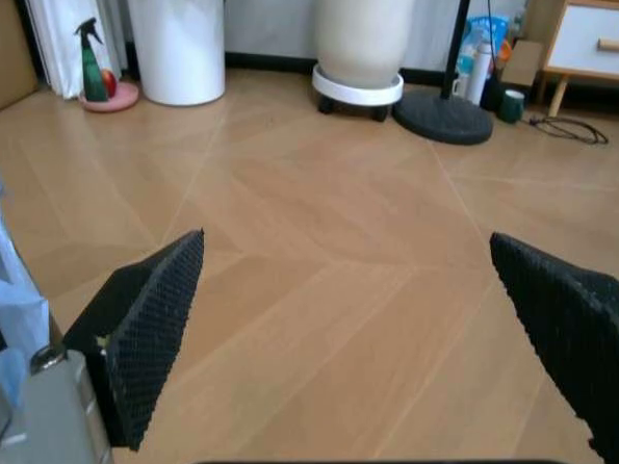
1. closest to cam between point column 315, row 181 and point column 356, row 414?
Should be point column 356, row 414.
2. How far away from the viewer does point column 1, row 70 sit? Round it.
About 1.2 meters.
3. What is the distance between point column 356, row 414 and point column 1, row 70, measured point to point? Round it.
About 1.5 meters, straight-line.
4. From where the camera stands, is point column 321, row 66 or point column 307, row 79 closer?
It's point column 321, row 66.
